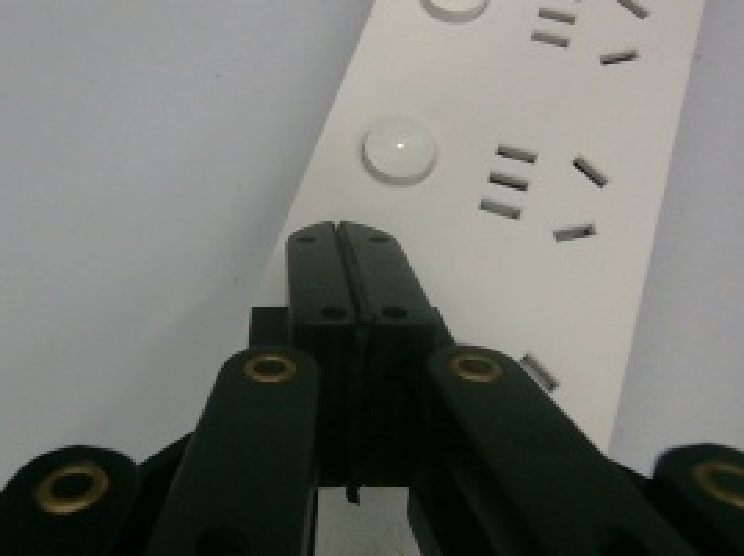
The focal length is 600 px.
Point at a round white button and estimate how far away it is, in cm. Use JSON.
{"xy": [396, 145], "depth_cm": 12.5}
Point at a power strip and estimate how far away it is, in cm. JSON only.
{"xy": [493, 150], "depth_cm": 12.4}
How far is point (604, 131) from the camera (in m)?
0.123
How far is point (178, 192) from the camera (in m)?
0.164
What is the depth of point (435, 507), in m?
0.076
